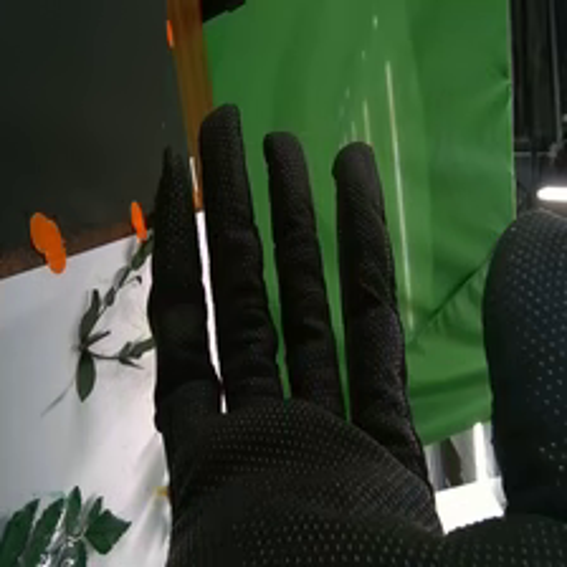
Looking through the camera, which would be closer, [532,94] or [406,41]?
[406,41]

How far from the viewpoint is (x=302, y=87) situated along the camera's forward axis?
1292mm

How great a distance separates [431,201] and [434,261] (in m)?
0.159

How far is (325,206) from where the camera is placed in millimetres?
1326

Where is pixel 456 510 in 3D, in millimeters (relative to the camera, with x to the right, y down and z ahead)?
(1790, 1349, 2972)

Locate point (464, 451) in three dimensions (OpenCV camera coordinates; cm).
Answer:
(203.6, 109.5, 323.9)

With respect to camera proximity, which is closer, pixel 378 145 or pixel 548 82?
pixel 378 145

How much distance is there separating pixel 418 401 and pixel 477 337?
309mm

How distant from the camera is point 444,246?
4.323 ft

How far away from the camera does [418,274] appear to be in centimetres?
132.9

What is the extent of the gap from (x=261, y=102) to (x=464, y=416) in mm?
1274

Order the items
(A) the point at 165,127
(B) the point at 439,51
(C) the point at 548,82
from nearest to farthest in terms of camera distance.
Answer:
(A) the point at 165,127, (B) the point at 439,51, (C) the point at 548,82

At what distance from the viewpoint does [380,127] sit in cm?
128.6

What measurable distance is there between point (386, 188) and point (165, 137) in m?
1.167

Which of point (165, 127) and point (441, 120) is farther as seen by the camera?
point (441, 120)

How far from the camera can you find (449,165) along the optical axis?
1.288 m

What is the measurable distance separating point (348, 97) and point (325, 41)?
17.0 centimetres

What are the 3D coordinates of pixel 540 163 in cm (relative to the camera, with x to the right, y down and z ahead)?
(203.5, -53.3, 227.0)

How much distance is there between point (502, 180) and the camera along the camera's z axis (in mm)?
1269

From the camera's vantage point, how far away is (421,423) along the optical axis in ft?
4.533

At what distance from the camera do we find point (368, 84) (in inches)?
50.00

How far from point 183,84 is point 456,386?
1431 mm

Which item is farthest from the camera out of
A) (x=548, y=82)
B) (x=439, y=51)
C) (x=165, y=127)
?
(x=548, y=82)
